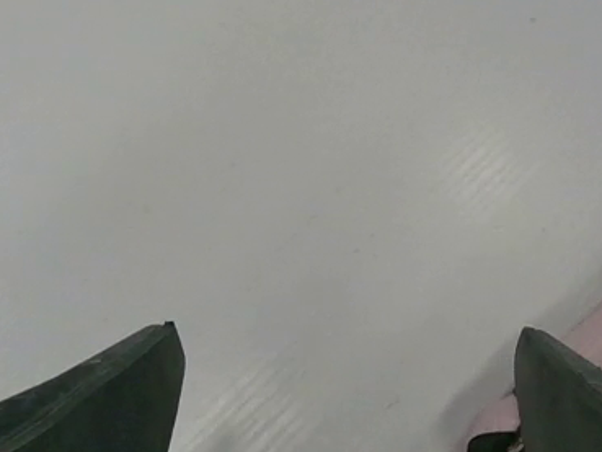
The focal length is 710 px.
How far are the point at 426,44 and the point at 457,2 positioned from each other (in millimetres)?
33

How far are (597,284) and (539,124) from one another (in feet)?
0.28

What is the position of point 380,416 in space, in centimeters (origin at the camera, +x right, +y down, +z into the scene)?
(3.4, 8.0, 29.2)

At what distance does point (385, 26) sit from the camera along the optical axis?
1.178 feet

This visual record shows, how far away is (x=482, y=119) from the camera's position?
1.128 ft

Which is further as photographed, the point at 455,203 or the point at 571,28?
the point at 571,28

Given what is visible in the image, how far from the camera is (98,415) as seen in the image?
0.11 meters

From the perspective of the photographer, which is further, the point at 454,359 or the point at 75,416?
the point at 454,359

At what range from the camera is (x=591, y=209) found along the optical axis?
0.33 meters

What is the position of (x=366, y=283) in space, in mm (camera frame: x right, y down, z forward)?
(30, 25, 312)

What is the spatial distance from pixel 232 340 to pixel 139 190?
0.08 m

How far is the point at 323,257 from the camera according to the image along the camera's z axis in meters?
0.32

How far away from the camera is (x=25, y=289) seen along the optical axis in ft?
1.00

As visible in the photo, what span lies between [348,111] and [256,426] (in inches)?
5.98

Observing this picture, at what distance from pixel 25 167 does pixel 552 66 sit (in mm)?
258

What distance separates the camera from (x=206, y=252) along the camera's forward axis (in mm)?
313

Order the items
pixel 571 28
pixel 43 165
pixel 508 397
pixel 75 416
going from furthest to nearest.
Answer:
pixel 571 28
pixel 43 165
pixel 508 397
pixel 75 416

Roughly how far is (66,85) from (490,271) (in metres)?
0.21

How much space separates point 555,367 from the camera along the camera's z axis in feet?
0.37

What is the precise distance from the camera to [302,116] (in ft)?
1.11

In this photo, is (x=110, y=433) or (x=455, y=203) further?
(x=455, y=203)

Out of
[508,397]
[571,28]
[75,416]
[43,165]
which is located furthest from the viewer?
[571,28]

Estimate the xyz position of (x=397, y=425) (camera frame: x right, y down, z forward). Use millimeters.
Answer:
(41, 84, 291)
